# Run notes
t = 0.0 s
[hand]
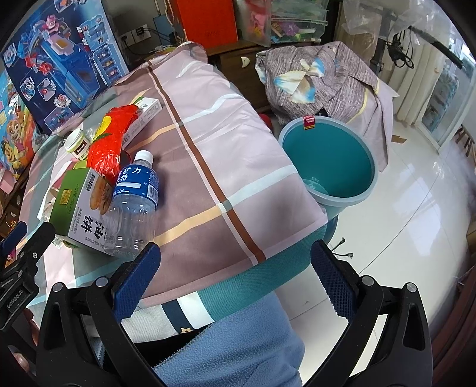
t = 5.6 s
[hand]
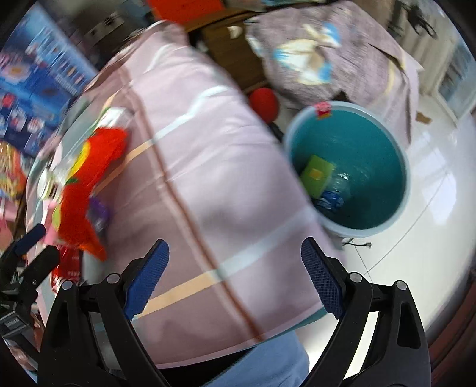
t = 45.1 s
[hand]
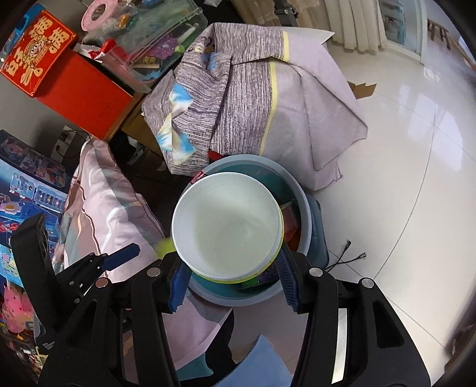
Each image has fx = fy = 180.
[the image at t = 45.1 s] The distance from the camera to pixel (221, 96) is twenty-eight centimetres.
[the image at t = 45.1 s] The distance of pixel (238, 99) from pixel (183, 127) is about eleven centimetres.
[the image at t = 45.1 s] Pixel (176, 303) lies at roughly seven centimetres from the camera.
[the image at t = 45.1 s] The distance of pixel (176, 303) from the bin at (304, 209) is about nineteen centimetres.
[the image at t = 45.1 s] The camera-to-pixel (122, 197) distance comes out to thirty-three centimetres.
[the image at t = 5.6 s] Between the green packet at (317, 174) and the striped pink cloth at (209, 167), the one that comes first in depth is the striped pink cloth.
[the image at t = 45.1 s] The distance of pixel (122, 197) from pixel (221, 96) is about twenty-eight centimetres.
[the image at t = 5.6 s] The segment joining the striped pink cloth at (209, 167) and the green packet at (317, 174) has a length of twenty-nine centimetres.
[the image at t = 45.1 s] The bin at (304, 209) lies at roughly twenty-two centimetres from the camera.
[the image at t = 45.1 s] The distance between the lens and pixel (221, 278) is eight centimetres.
